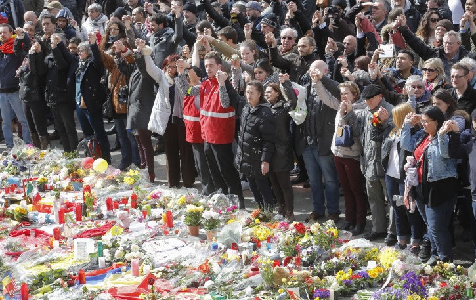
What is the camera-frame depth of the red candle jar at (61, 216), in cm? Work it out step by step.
Opposite edges: (61, 208), (61, 224)
Real size across the view ≈ 18.7 cm
Size in pixels = 224 - 208 = 16 px
Focal length ≈ 1610 px
Distance = focal length * real size / size in pixels = 1610 * 18.7 / 16 = 1881.7 cm
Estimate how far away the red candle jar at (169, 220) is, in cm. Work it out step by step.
Opposite edges: (169, 210), (170, 227)
Real size across the view ≈ 20.0 cm
Size in pixels = sqrt((170 - 169)^2 + (227 - 210)^2) = 17 px
Distance = focal length * real size / size in pixels = 1610 * 20.0 / 17 = 1894.1 cm
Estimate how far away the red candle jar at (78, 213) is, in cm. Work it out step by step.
Opposite edges: (78, 203), (79, 221)
Real size across the view ≈ 21.6 cm
Size in pixels = sqrt((79 - 78)^2 + (221 - 203)^2) = 18 px
Distance = focal length * real size / size in pixels = 1610 * 21.6 / 18 = 1932.0 cm
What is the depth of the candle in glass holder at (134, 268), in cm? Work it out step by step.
Opposite edges: (134, 258), (134, 276)
Real size across the view ≈ 16.9 cm
Size in pixels = 276 - 258 = 18 px
Distance = focal length * real size / size in pixels = 1610 * 16.9 / 18 = 1511.6 cm
